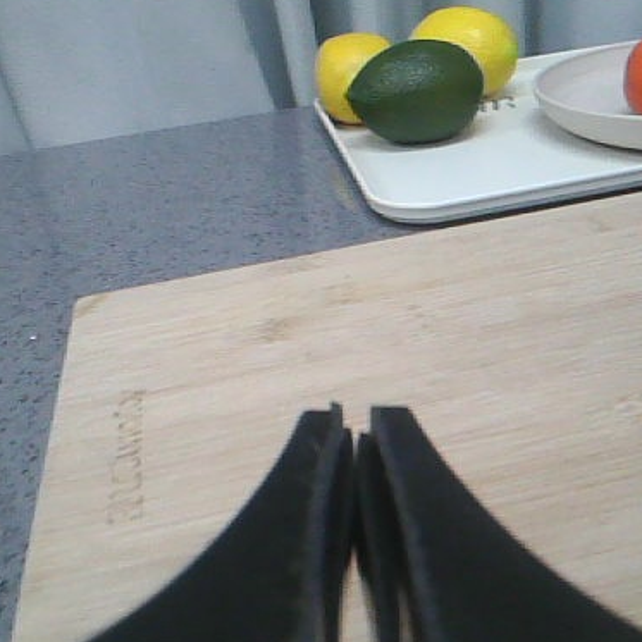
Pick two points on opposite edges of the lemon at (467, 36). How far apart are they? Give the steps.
Physical size ≈ 7.2 cm
Endpoints: (436, 12), (514, 71)
Size in pixels = √((514 - 436)² + (71 - 12)²) = 98 px
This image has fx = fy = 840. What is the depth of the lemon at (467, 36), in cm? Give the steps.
Distance = focal length × physical size / size in pixels = 840 × 7.2 / 98 = 61.7 cm
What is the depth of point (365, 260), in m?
0.370
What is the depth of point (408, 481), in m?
0.094
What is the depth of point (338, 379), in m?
0.288
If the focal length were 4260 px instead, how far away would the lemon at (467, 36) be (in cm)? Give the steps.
Distance = focal length × physical size / size in pixels = 4260 × 7.2 / 98 = 313.0 cm
